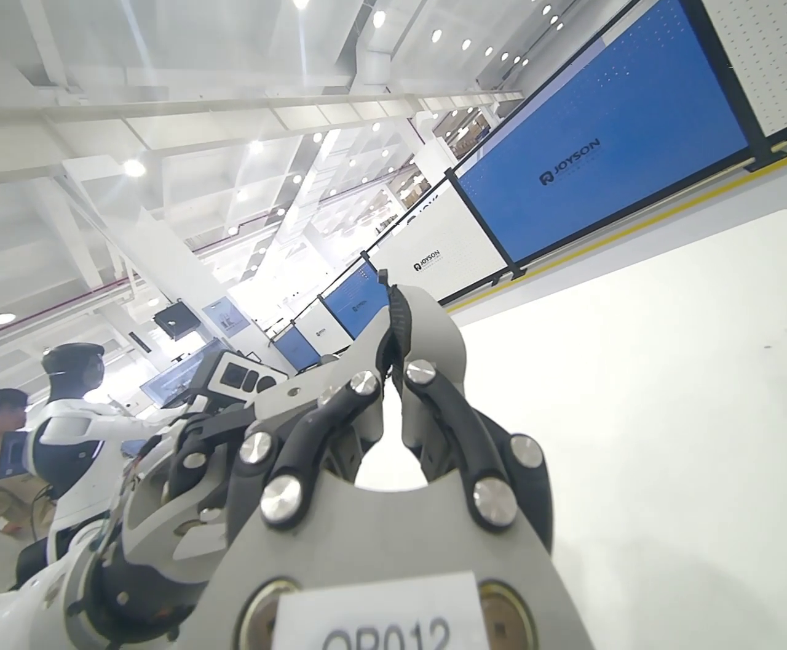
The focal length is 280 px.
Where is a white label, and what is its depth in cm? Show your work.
Location: (435, 612)
Endpoints: (277, 610), (481, 610)
Size in pixels = 481 - 277 = 204 px
Real size ≈ 3.2 cm
Depth = focal length * real size / size in pixels = 280 * 3.2 / 204 = 4.4 cm
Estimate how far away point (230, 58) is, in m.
2.775
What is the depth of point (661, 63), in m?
1.373
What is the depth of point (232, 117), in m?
3.057
